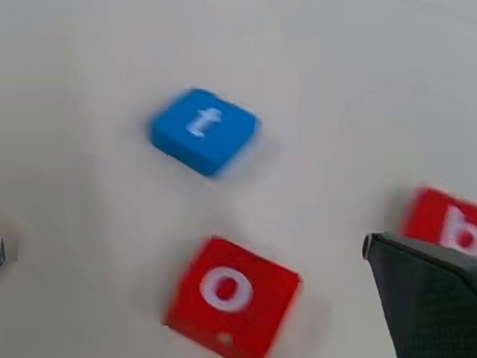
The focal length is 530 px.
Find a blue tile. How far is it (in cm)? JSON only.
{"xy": [202, 129], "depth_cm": 19.9}
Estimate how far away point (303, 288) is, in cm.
16.5
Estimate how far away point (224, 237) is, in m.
0.177
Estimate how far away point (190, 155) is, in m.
0.194
